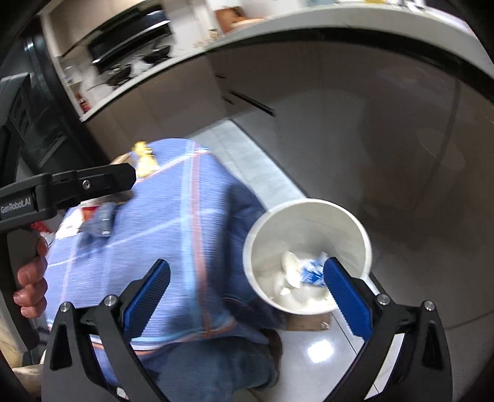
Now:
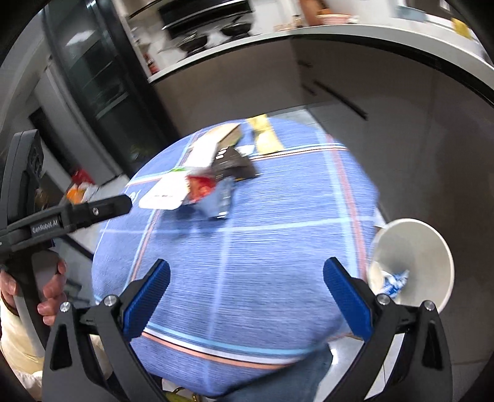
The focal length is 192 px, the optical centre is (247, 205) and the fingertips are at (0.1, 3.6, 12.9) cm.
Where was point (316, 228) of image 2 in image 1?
[162, 231]
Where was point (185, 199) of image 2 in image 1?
[80, 226]
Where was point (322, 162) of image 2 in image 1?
[180, 171]
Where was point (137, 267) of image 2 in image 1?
[67, 289]
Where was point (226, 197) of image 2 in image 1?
[106, 219]
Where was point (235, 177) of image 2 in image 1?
[116, 201]
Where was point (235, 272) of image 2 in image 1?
[112, 277]
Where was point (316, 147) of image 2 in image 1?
[182, 158]
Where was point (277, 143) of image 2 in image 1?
[153, 164]
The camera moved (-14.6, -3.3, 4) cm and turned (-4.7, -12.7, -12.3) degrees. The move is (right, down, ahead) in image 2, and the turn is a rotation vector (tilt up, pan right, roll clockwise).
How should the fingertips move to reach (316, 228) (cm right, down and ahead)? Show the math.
Same point in image 1: (162, 231)
Lens distortion: too large to triangulate
Estimated depth ≈ 22.1 cm
Right of the camera ≈ 8.3 cm
Down from the camera ≈ 2.8 cm
Offset = (right, down, depth) - fingertips = (8.3, 2.8, 22.1) - (0.1, 3.6, 12.9) = (8.2, -0.8, 9.2) cm
Between the fingers? no
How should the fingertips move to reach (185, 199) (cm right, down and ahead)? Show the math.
Same point in image 1: (80, 226)
Lens distortion: too large to triangulate
Estimated depth ≈ 25.0 cm
Right of the camera ≈ -8.5 cm
Down from the camera ≈ -0.8 cm
Offset = (right, down, depth) - fingertips = (-8.5, -0.8, 25.0) - (0.1, 3.6, 12.9) = (-8.6, -4.4, 12.1) cm
Between the fingers? no
